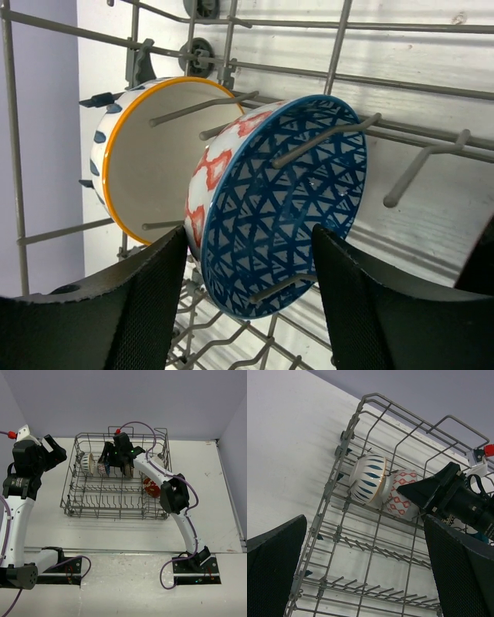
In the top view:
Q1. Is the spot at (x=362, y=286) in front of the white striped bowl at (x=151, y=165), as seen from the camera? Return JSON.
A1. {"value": true}

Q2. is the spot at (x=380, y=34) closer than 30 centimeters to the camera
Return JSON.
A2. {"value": true}

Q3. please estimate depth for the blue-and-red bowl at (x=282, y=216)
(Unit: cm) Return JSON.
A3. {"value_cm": 20.6}

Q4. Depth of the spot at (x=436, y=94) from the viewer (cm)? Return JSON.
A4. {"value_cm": 17.9}

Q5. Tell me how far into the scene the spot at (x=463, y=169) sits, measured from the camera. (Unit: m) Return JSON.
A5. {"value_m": 0.173}

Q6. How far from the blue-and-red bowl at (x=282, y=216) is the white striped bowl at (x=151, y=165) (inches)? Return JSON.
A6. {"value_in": 3.6}

